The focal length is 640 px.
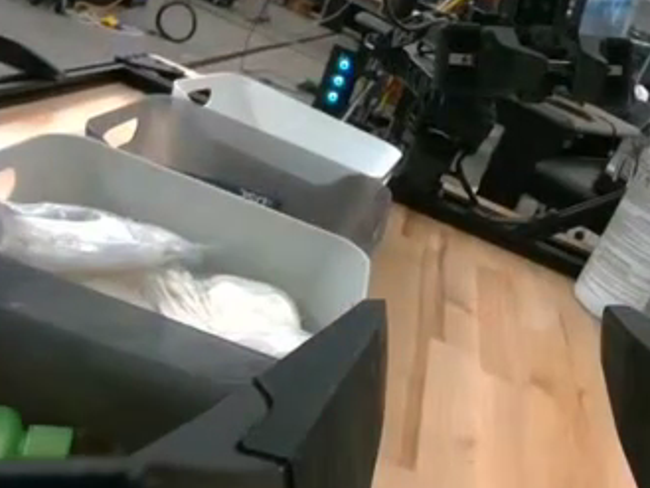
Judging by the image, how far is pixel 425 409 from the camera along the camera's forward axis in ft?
1.105

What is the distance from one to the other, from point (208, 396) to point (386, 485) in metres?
0.087

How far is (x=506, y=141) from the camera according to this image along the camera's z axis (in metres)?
0.728

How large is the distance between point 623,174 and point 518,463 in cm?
50.9

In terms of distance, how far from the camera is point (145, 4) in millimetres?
3710

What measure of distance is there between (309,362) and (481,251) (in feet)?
1.503

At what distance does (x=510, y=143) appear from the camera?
2.391ft

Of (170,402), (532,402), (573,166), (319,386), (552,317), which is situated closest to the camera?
(319,386)

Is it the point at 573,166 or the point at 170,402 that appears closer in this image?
the point at 170,402

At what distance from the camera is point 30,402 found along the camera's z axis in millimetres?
286

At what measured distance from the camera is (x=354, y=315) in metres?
0.102

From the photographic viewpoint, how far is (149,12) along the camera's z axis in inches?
143.38

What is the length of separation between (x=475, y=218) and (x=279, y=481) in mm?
551

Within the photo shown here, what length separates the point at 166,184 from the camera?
15.65 inches

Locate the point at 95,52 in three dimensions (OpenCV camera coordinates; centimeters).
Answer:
(-96.7, -82.9, 292.4)

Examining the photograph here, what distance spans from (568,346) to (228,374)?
0.265m

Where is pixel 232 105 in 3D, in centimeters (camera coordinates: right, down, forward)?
(-8.0, -12.4, 59.0)

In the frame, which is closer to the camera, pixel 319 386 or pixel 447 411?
pixel 319 386

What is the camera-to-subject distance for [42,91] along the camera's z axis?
52.5 centimetres

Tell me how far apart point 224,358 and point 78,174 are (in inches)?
7.15

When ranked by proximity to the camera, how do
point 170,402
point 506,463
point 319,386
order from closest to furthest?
point 319,386 → point 170,402 → point 506,463

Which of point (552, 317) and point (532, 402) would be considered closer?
point (532, 402)

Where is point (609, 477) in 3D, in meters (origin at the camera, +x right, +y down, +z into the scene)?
(0.156, 0.129, 0.334)
